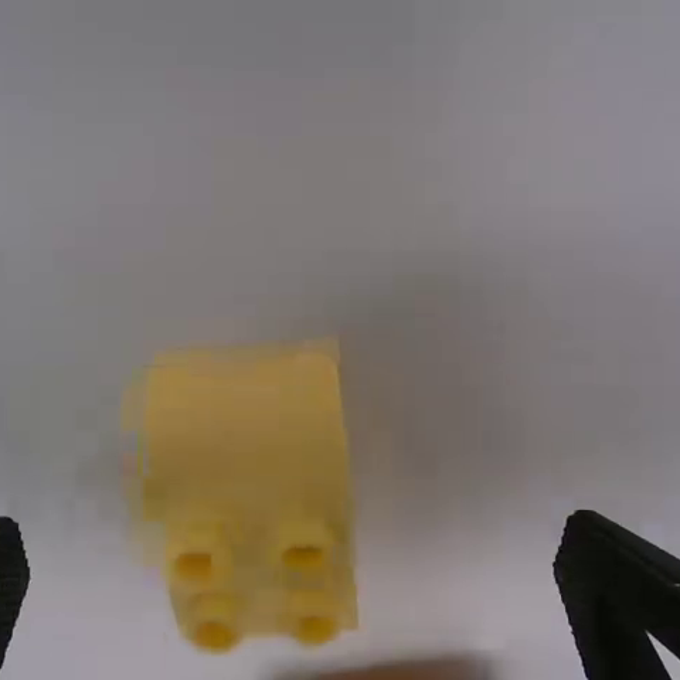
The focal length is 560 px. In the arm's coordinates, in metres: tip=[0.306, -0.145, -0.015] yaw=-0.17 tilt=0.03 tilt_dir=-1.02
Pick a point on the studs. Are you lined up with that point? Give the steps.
Studs: pixel (306, 554)
Going straight down, the gripper lands at: (294, 546)
Offset right in the image ≈ 0.001 m
Offset up in the image ≈ 0.003 m
Image right, in the arm's axes = (cos(yaw), sin(yaw)) = (cos(-0.17), sin(-0.17)) = (0.986, -0.169)
Image up, in the arm's axes = (-sin(yaw), cos(yaw)) = (0.169, 0.986)
Move = offset right × image right + offset up × image up = 0.001 × (0.986, -0.169) + 0.003 × (0.169, 0.986) = (0.001, 0.003) m
New position = tip + move = (0.306, -0.145) + (0.001, 0.003) = (0.307, -0.142) m
Distance to move = √(0.001² + 0.003²) = 0.003 m
Lined up (within 0.02 m)? 0.003 < 0.02, so yes
